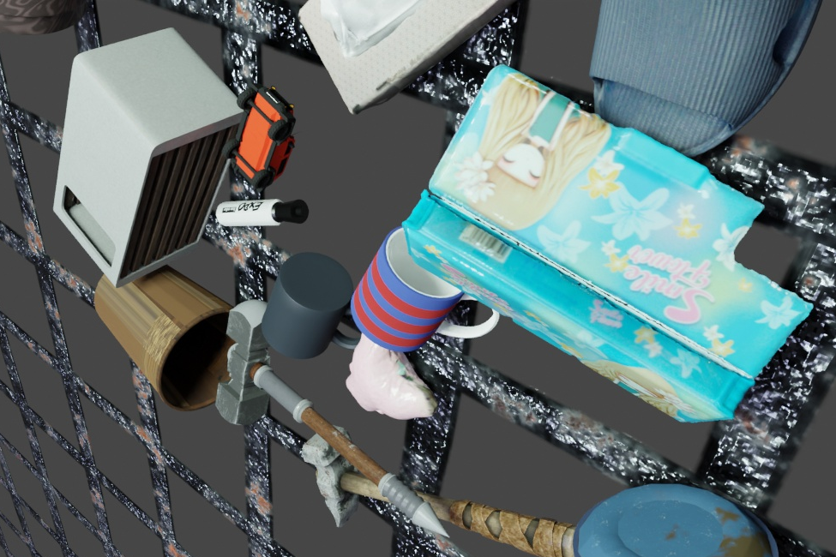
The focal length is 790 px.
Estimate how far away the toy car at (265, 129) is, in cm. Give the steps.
Edge pixels: (273, 88), (251, 185)
Real span: about 8.9 cm
Span in the image = sqrt((273 - 251)^2 + (185 - 88)^2) = 99 px
Depth = focal length * real span / span in the image = 790 * 8.9 / 99 = 71.0 cm
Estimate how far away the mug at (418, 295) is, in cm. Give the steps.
Edge pixels: (386, 235), (493, 329)
Real span: about 11.5 cm
Span in the image = sqrt((493 - 386)^2 + (329 - 235)^2) = 142 px
Depth = focal length * real span / span in the image = 790 * 11.5 / 142 = 64.0 cm
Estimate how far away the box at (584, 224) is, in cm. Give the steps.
Edge pixels: (449, 141), (786, 340)
Real span: about 24.3 cm
Span in the image = sqrt((786 - 449)^2 + (340 - 141)^2) = 391 px
Depth = focal length * real span / span in the image = 790 * 24.3 / 391 = 49.1 cm
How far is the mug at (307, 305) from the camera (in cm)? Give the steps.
Edge pixels: (326, 255), (288, 357)
Real span: about 10.4 cm
Span in the image = sqrt((326 - 288)^2 + (357 - 255)^2) = 109 px
Depth = focal length * real span / span in the image = 790 * 10.4 / 109 = 75.4 cm
